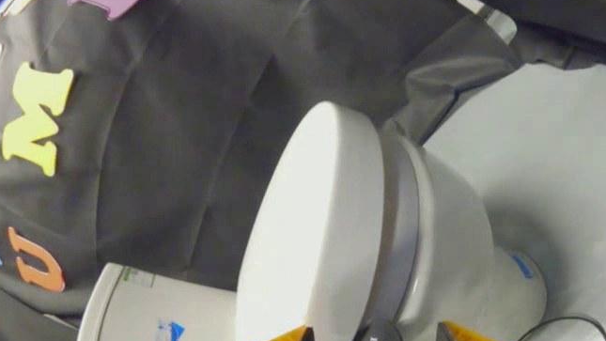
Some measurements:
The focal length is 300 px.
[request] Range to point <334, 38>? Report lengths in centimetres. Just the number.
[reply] 86.2
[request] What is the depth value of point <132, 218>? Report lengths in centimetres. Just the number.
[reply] 96.8
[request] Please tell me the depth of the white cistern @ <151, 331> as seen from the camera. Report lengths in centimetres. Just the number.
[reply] 42.0
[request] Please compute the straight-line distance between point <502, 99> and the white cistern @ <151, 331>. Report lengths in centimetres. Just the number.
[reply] 106.2
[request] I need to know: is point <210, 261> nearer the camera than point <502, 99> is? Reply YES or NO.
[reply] NO
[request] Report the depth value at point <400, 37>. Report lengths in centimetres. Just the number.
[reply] 83.1
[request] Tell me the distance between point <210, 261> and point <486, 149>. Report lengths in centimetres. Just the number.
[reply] 107.6
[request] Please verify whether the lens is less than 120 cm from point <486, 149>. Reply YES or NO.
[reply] YES
